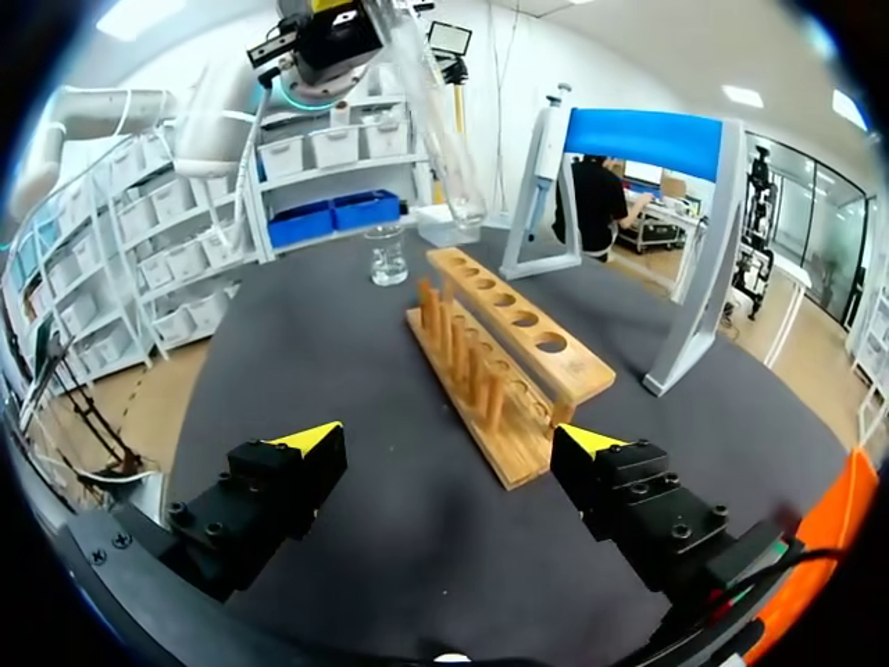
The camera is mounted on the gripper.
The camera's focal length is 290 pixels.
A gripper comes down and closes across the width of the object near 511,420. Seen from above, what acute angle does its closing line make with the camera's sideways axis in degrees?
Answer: 19
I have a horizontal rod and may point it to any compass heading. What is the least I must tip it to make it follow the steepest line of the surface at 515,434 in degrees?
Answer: 1
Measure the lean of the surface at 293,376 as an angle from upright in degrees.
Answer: 90
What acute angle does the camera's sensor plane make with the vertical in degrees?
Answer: 36
